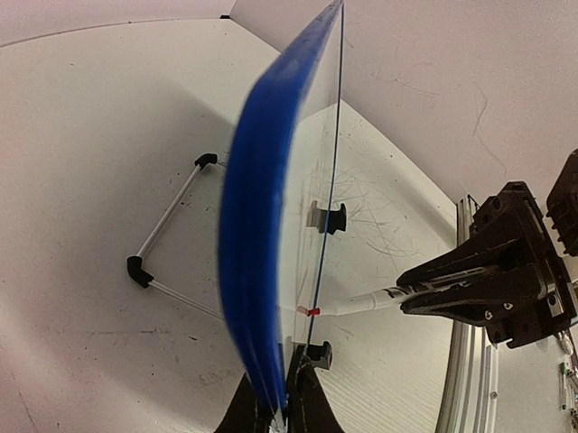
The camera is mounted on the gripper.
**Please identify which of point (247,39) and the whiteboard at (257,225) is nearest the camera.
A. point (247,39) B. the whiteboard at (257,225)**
B.

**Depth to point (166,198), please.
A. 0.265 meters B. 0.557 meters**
A.

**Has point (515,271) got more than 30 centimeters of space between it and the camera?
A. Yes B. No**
B.

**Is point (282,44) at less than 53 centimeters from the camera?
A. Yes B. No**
B.

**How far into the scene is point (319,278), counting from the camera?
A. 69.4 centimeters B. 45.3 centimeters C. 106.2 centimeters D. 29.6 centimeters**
D.

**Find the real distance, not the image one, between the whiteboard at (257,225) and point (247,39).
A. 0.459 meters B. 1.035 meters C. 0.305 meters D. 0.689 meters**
D.

